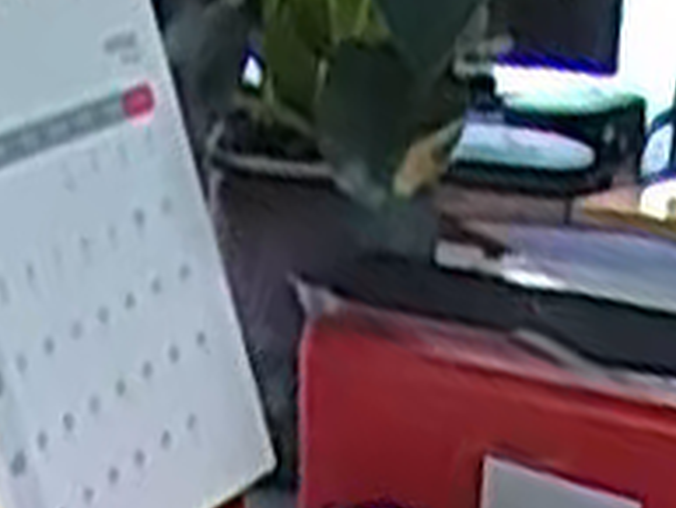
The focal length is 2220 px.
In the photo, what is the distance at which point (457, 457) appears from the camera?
0.821m

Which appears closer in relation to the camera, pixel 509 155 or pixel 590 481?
pixel 590 481

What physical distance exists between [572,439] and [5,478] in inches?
8.49

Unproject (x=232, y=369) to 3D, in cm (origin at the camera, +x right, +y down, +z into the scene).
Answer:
(-4.0, 4.4, 83.9)

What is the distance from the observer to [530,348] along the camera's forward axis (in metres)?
0.790

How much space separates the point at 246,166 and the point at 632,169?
2.956 feet

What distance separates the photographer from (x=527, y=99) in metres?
1.946

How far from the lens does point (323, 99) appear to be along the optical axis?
2.927 feet

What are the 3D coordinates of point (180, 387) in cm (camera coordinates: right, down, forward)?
(-5.7, 4.8, 79.9)

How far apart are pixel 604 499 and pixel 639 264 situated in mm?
94

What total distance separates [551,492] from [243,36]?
8.59 inches

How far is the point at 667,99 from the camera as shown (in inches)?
71.56

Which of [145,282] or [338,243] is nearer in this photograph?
[145,282]

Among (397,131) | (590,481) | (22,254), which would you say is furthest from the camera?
(397,131)

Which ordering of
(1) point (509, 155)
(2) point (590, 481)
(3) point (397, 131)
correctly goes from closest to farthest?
(2) point (590, 481), (3) point (397, 131), (1) point (509, 155)

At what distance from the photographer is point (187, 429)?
0.796m

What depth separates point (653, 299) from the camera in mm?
804

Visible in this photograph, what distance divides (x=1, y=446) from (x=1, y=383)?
2.0cm

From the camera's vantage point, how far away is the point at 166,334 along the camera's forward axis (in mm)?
797

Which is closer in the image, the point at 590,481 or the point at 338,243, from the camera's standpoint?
the point at 590,481

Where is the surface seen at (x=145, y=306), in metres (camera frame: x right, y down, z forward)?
(-0.068, 0.019, 0.783)

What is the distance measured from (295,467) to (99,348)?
0.158 metres

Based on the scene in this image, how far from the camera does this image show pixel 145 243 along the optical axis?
79.2cm
